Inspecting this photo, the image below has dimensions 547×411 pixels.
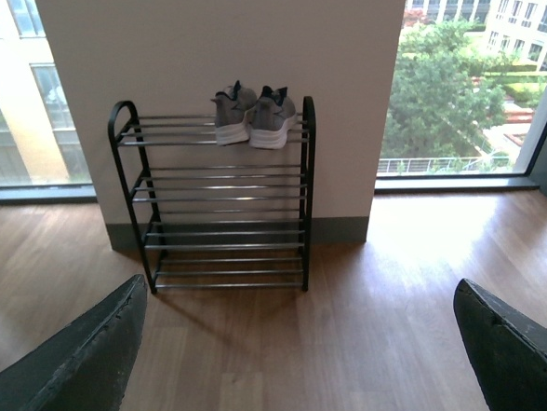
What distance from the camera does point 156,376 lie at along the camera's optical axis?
874 millimetres

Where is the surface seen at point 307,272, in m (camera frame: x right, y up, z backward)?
(0.100, -0.197, -1.095)

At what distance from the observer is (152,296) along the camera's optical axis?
108.0cm

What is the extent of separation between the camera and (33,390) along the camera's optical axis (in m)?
0.060

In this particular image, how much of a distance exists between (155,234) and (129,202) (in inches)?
7.74

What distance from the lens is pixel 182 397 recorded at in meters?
0.836

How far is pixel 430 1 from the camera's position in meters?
1.297

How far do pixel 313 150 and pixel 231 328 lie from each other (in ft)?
1.688

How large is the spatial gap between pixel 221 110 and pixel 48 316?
0.764m

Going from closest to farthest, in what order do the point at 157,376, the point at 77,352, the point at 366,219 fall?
the point at 77,352 < the point at 157,376 < the point at 366,219

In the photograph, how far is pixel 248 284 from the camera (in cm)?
110.7

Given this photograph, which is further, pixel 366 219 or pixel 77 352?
pixel 366 219

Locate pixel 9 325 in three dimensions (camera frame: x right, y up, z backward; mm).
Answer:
(-725, -330, -1004)

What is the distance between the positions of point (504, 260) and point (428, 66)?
2.495 feet

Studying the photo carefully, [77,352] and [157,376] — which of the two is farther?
[157,376]

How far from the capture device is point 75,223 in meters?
1.411

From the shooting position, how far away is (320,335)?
0.971 metres

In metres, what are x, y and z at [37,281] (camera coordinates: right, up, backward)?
(-0.738, -0.239, -1.145)

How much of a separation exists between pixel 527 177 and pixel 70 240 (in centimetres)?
192.1

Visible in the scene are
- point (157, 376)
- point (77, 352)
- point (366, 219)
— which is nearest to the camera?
point (77, 352)

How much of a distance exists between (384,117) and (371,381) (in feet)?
2.286

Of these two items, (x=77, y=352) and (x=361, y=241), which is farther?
(x=361, y=241)

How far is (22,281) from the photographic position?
3.753 ft
